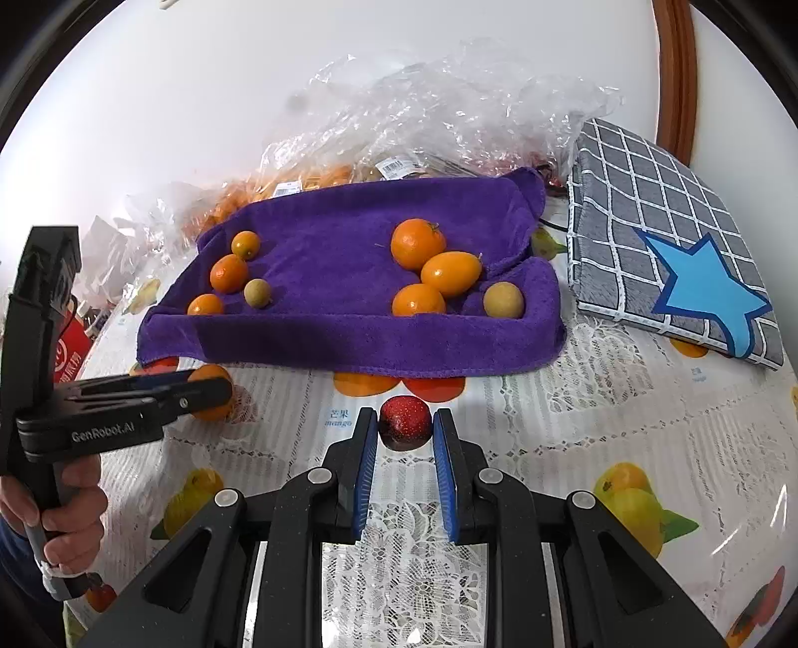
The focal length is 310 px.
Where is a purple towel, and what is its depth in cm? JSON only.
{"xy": [325, 259], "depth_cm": 27.3}
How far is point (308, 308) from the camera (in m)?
0.23
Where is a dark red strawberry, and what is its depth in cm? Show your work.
Location: (405, 419)
Endpoints: (405, 395), (405, 450)
Size in the image = 450 - 395 = 55 px
Real size ≈ 2.2 cm
Distance from the camera = focal length * real size / size in the image = 310 * 2.2 / 55 = 12.4 cm
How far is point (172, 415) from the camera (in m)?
0.12
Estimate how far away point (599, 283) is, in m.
0.18
